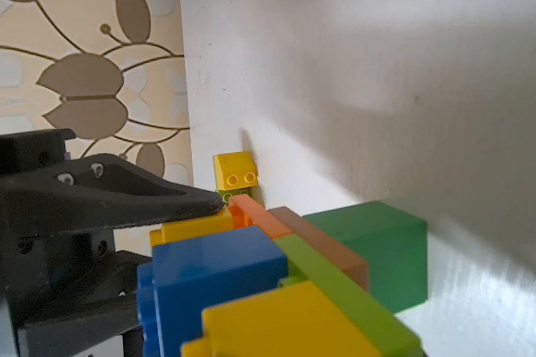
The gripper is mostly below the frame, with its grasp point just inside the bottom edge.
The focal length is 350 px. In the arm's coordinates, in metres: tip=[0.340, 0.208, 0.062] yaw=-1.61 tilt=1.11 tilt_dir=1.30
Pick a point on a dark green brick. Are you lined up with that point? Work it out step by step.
Dark green brick: at (380, 249)
Where the gripper would land if it went straight down: (451, 291)
Gap right in the image: about -0.016 m
Gap up in the image: about 0.011 m
Image right, in the arm's axes = (cos(yaw), sin(yaw)) = (cos(-1.61), sin(-1.61)) = (-0.039, -0.999)
Image up, in the arm's axes = (-sin(yaw), cos(yaw)) = (0.999, -0.039)
Move = gap right * image right + gap up * image up = -0.016 * (-0.039, -0.999) + 0.011 * (0.999, -0.039) = (0.012, 0.016) m
Goal = tip + move = (0.340, 0.208) + (0.012, 0.016) = (0.352, 0.224) m
Distance to move = sqrt(0.012^2 + 0.016^2) = 0.02000 m
Lined up (within 0.02 m)? 0.02000 >= 0.02, so no
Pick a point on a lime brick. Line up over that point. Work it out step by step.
Lime brick: at (353, 297)
Where the gripper would land if it went straight down: (451, 291)
Gap right in the image: about 0.013 m (as if seen from straight overhead; perspective puts the point's pixel left of the landing spot)
Gap up in the image: about 0.024 m
Image right, in the arm's axes = (cos(yaw), sin(yaw)) = (cos(-1.61), sin(-1.61)) = (-0.039, -0.999)
Image up, in the arm's axes = (-sin(yaw), cos(yaw)) = (0.999, -0.039)
Move = gap right * image right + gap up * image up = 0.013 * (-0.039, -0.999) + 0.024 * (0.999, -0.039) = (0.023, -0.014) m
Goal = tip + move = (0.340, 0.208) + (0.023, -0.014) = (0.363, 0.194) m
Distance to move = sqrt(0.023^2 + (-0.014)^2) = 0.027 m
Lined up to begin with (within 0.02 m)? 0.027 >= 0.02, so no
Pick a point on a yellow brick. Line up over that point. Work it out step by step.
Yellow brick: at (288, 356)
Where the gripper would land if it went straight down: (451, 291)
Gap right in the image: about 0.021 m (as if seen from straight overhead; perspective puts the point's pixel left of the landing spot)
Gap up in the image: about 0.022 m (as if seen from straight overhead; perspective puts the point's pixel below the landing spot)
Image right, in the arm's axes = (cos(yaw), sin(yaw)) = (cos(-1.61), sin(-1.61)) = (-0.039, -0.999)
Image up, in the arm's axes = (-sin(yaw), cos(yaw)) = (0.999, -0.039)
Move = gap right * image right + gap up * image up = 0.021 * (-0.039, -0.999) + 0.022 * (0.999, -0.039) = (0.021, -0.022) m
Goal = tip + move = (0.340, 0.208) + (0.021, -0.022) = (0.361, 0.186) m
Distance to move = sqrt(0.021^2 + (-0.022)^2) = 0.030 m
Lined up to begin with (within 0.02 m)? 0.030 >= 0.02, so no
